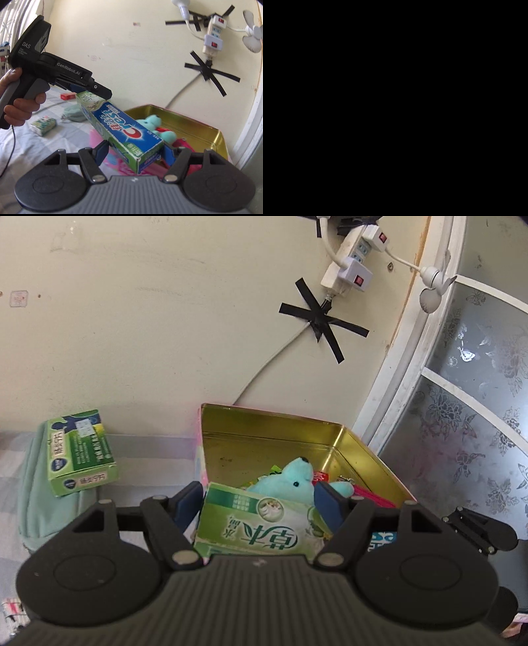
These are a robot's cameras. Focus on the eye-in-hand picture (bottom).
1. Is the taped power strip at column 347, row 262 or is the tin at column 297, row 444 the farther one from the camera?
tin
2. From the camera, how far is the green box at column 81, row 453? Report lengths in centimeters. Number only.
21.5
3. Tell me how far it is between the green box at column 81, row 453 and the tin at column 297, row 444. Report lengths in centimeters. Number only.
39.5
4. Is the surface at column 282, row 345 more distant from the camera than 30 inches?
Nope.
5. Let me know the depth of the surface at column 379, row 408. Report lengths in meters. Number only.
0.588
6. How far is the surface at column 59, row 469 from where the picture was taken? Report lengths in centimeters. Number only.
18.6
